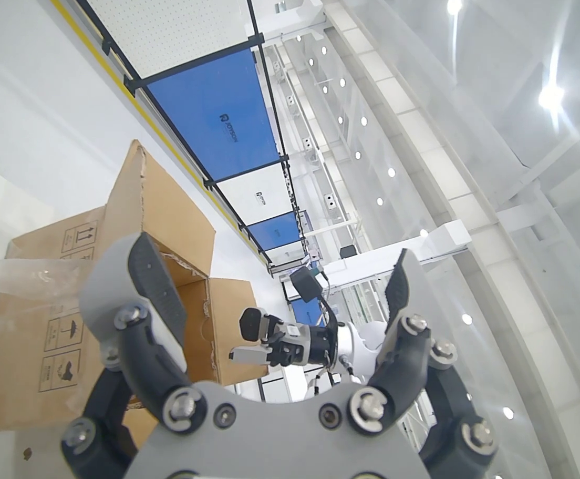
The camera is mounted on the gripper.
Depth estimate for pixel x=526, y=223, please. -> Around 4.624 m.
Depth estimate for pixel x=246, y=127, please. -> Around 2.664 m.
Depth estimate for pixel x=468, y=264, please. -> Around 5.455 m.
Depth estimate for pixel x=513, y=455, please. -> Around 4.617 m.
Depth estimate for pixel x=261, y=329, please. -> Around 0.422 m.
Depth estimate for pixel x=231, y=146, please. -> Around 2.843 m.
